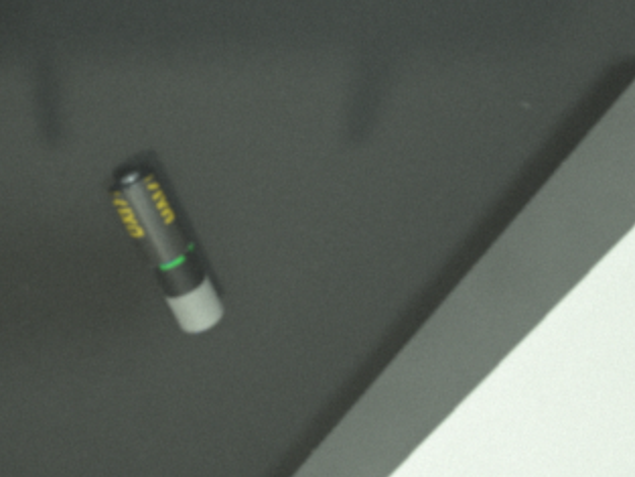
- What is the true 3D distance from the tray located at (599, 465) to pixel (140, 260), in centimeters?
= 19.4
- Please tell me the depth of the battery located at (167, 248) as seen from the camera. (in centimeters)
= 18.0
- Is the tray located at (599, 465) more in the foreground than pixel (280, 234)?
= No
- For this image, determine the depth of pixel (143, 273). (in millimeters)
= 197
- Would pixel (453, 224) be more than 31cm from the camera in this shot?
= No
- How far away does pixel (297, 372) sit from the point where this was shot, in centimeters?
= 22.3
